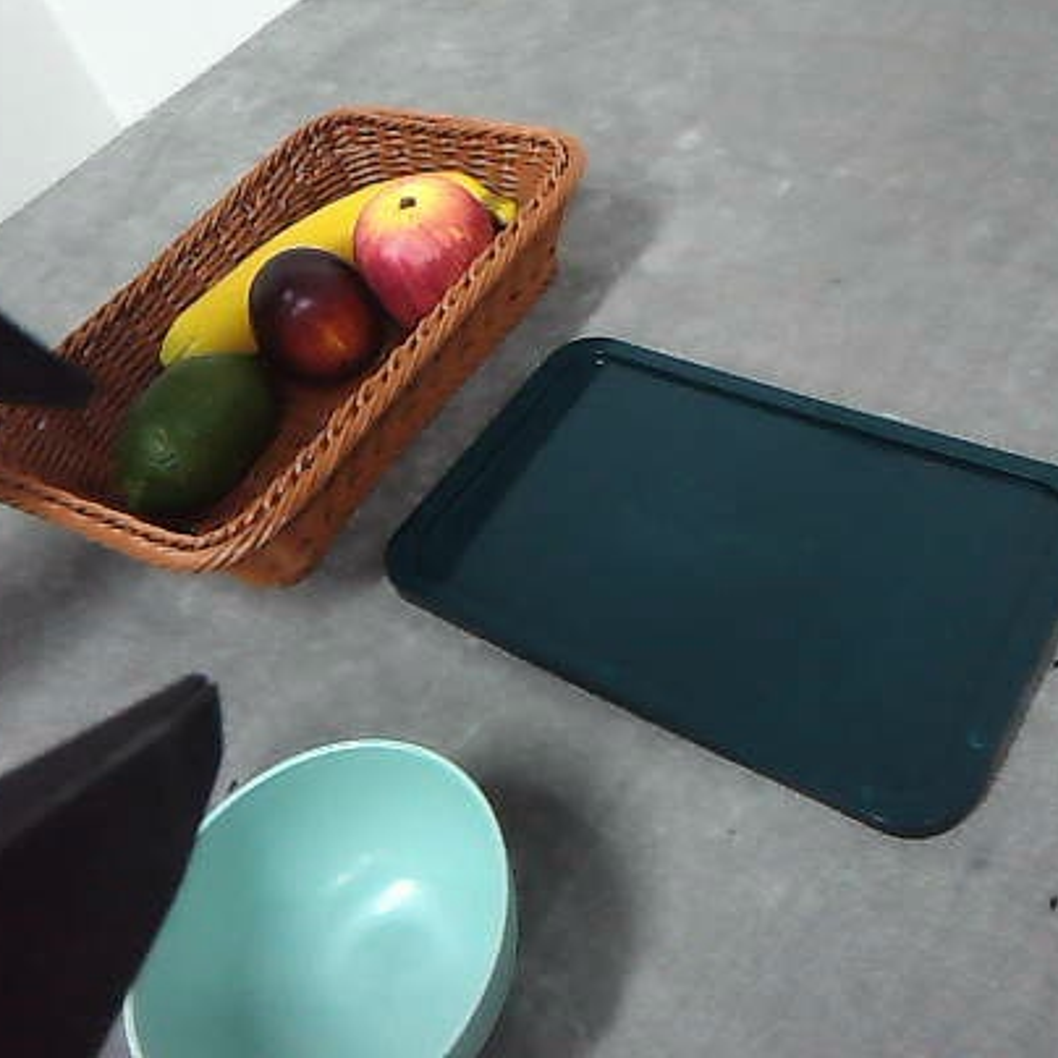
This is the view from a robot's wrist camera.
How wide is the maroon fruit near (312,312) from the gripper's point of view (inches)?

2 in, roughly.

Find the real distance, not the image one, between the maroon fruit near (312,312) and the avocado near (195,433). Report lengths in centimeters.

My estimate is 8 cm.

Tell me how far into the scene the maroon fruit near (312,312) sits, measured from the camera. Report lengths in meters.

Maybe 0.56 m.

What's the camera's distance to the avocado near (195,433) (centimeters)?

Estimated at 52 cm.

